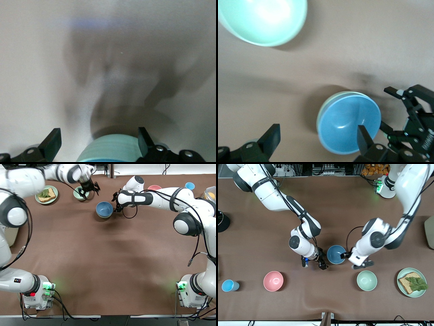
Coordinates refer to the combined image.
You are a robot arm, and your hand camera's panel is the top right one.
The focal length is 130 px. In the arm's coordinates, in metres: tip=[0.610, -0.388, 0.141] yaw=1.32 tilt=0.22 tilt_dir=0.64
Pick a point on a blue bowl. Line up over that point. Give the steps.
Blue bowl: at (349, 123)
Going straight down, the gripper lands at: (311, 95)
Offset right in the picture ≈ 0.088 m
Offset up in the picture ≈ -0.072 m
Picture right, in the arm's axes = (cos(yaw), sin(yaw)) = (cos(1.32), sin(1.32)) = (0.248, 0.969)
Picture up, in the arm's axes = (-sin(yaw), cos(yaw)) = (-0.969, 0.248)
Move = offset right × picture right + offset up × picture up = 0.088 × (0.248, 0.969) + (-0.072) × (-0.969, 0.248) = (0.092, 0.067) m
New position = tip + move = (0.610, -0.388) + (0.092, 0.067) = (0.702, -0.321) m
Distance to move = √(0.092² + 0.067²) = 0.114 m
Lined up before the move (within 0.02 m)? 0.114 ≥ 0.02, so no
